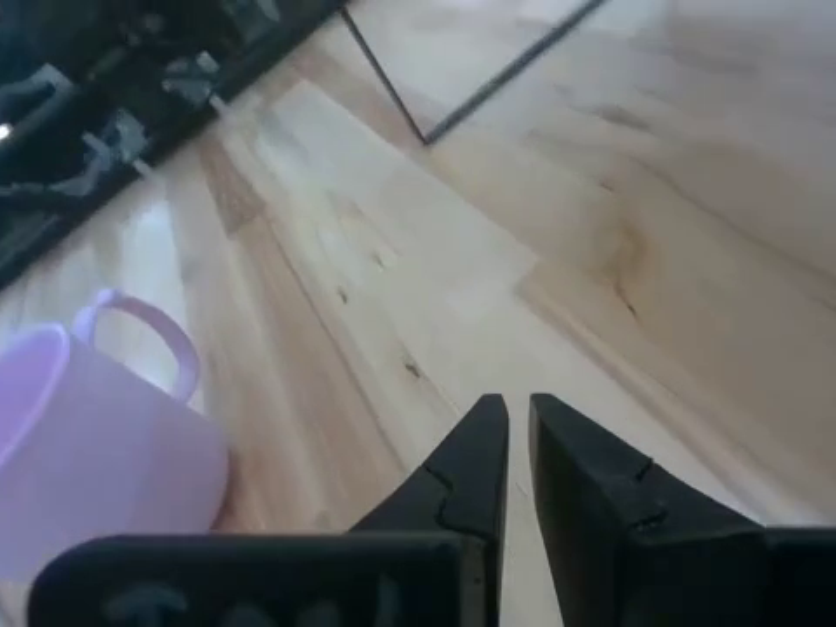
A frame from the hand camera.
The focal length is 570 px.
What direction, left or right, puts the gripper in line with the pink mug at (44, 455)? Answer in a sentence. To line up with the pink mug at (44, 455), the gripper must shift left.
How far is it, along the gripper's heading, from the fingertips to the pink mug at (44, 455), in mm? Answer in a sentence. Only counting the approach direction, the pink mug at (44, 455) is forward of the fingertip plane by 57 millimeters.
